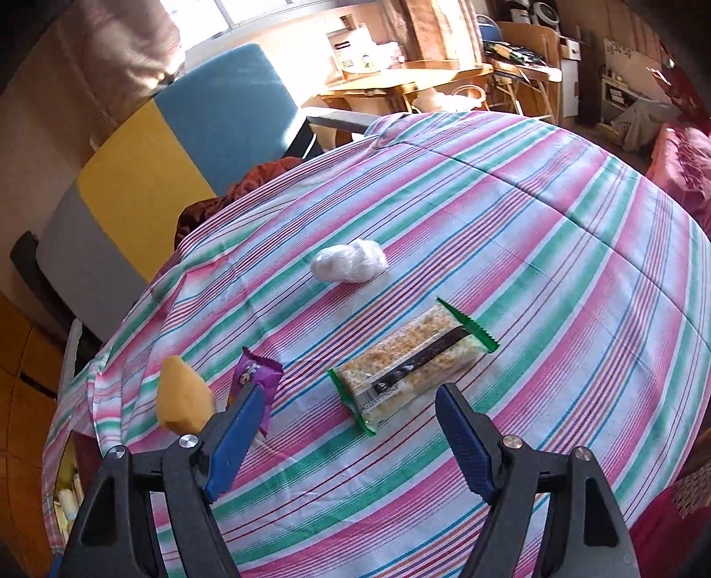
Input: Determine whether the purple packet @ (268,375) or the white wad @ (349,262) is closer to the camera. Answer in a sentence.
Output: It's the purple packet.
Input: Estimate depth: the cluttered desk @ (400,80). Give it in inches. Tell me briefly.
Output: Roughly 23.2 in from the viewpoint.
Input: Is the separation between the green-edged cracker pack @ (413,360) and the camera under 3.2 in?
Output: no
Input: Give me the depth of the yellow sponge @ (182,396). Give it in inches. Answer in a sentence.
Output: That's 7.2 in.
